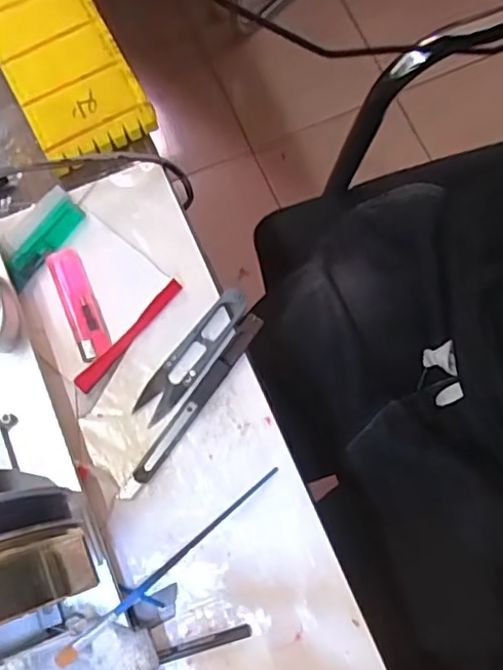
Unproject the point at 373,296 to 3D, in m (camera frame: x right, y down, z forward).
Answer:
(0.102, -0.032, 0.520)

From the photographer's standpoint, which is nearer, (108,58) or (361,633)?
(361,633)

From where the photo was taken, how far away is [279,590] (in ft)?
1.187

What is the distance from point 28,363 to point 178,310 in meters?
0.103

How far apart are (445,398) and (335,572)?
185mm

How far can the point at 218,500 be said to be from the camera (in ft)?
1.230

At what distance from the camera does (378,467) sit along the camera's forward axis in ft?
1.587

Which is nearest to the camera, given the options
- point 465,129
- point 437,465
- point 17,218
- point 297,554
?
point 297,554

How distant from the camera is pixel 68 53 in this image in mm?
453

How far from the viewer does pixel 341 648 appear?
34.8 centimetres

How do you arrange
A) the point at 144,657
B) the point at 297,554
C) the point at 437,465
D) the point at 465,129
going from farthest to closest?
1. the point at 465,129
2. the point at 437,465
3. the point at 297,554
4. the point at 144,657

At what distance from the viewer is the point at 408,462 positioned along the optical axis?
479 millimetres

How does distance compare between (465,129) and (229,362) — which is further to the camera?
(465,129)

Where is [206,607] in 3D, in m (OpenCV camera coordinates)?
(-0.027, 0.166, 0.357)

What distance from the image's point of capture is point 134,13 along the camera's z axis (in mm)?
1236

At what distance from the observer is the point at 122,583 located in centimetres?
35.7

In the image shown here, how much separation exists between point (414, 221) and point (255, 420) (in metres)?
0.242

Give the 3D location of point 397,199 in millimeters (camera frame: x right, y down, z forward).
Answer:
(123, -113, 531)

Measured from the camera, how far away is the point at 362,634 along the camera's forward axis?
35.0 centimetres

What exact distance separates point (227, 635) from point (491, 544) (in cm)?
23.1

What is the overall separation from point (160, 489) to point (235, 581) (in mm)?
73

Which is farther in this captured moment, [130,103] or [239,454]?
[130,103]

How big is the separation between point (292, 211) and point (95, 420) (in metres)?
0.368
